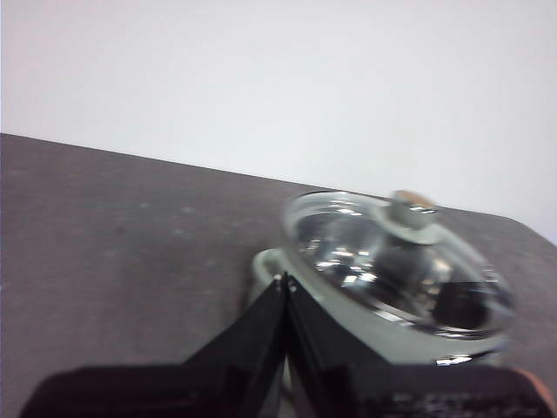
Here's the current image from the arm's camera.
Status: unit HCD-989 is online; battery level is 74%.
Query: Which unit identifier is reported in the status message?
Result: The reported unit identifier is HCD-989.
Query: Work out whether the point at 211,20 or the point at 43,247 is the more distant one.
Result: The point at 211,20, by depth.
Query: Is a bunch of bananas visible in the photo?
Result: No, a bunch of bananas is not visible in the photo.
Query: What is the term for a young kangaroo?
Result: A joey
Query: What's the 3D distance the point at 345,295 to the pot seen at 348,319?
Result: I'd say 0.019 metres.
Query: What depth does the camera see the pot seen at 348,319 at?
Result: Estimated at 0.308 metres.
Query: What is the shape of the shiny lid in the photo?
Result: The shiny lid is round.
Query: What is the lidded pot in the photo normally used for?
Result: It is normally used for cooking food.
